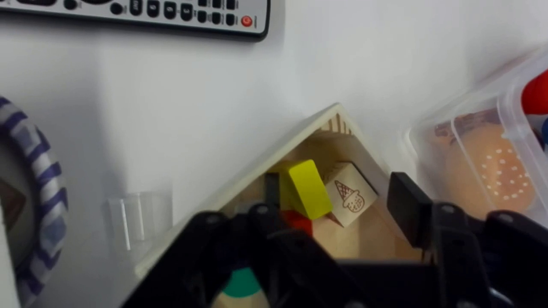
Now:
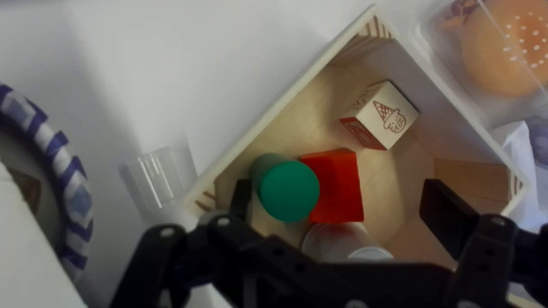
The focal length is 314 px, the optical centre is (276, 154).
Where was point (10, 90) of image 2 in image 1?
[24, 117]
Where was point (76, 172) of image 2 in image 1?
[59, 202]
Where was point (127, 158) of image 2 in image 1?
[113, 193]
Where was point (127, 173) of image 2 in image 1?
[108, 208]
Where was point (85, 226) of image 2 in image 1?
[52, 256]
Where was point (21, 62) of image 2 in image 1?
[45, 88]
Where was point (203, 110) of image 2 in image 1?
[194, 165]
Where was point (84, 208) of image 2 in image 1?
[57, 238]
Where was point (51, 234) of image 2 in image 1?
[19, 251]
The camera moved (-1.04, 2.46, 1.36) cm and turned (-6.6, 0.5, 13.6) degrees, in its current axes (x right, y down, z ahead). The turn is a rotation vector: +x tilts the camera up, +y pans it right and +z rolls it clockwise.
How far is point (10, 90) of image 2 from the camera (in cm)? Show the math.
Match in image 1: (24, 117)
Lens distortion: small
With the camera's turn undone = (24, 117) rotated by (6.6, -0.5, -13.6) degrees = (11, 142)
Disparity in y = 142 - 90 = 52 px
Pixels from centre = 142 - 154 = -12 px
Depth = (focal length * move down - pixels from centre * move ahead) / disparity = (314 * 2.46 - (-12) * 1.36) / 52 = (772.44 - (-16.32)) / 52 = 788.76 / 52 = 15.2 cm
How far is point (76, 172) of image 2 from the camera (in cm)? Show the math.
Match in image 1: (59, 202)
Lens distortion: small
With the camera's turn undone = (59, 202) rotated by (6.6, -0.5, -13.6) degrees = (72, 215)
Disparity in y = 215 - 172 = 43 px
Pixels from centre = 215 - 154 = 61 px
Depth = (focal length * move down - pixels from centre * move ahead) / disparity = (314 * 2.46 - 61 * 1.36) / 43 = (772.44 - 82.96) / 43 = 689.48 / 43 = 16.0 cm
